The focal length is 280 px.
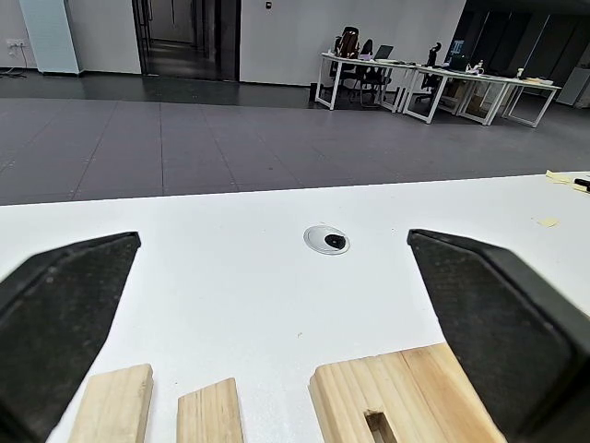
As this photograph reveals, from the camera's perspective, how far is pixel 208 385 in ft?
0.651

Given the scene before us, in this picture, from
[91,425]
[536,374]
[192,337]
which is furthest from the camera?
[192,337]

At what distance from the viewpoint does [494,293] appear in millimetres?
60

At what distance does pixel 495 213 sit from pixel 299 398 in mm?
501

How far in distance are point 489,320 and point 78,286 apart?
9.6 centimetres

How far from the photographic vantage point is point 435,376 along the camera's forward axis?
0.662ft

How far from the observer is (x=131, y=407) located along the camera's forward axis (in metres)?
0.170

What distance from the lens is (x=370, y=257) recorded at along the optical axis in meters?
0.351

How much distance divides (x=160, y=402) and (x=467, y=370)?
189 mm

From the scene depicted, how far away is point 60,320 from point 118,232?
30.9 cm

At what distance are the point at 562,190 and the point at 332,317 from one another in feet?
2.400

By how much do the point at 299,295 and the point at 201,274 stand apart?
0.104 meters

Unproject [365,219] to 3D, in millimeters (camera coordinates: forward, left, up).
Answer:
(430, -112, 22)

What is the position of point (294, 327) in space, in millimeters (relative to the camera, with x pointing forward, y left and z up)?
(250, -1, -84)

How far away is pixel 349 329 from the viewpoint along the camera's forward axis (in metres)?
0.254

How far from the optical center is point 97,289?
7.6 centimetres

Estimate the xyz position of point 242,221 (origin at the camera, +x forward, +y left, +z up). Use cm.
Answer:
(38.3, 6.9, 1.7)

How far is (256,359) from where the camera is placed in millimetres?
219

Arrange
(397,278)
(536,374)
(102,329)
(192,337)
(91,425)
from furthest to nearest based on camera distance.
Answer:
1. (397,278)
2. (192,337)
3. (91,425)
4. (102,329)
5. (536,374)

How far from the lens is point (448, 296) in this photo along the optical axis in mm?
76

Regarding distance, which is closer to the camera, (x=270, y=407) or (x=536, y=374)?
(x=536, y=374)

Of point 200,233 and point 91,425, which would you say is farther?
point 200,233

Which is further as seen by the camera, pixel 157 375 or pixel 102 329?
pixel 157 375
